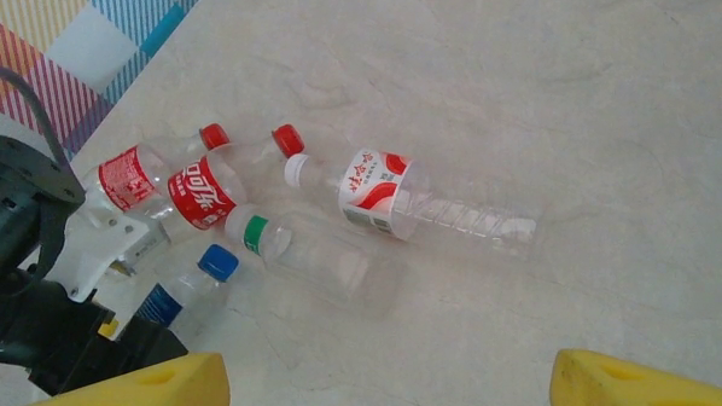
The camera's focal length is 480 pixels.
Prompt: gripper left or right of the red cap at pixel (287, 140)?
Response: right

Prompt: So in this frame, is the white cap at pixel (296, 162) off to the left or the right of the gripper?
Response: left

Prompt: Moving forward 20 inches, would the gripper's fingertips go farther than the white cap at pixel (296, 162)? Answer yes or no.
Response: yes

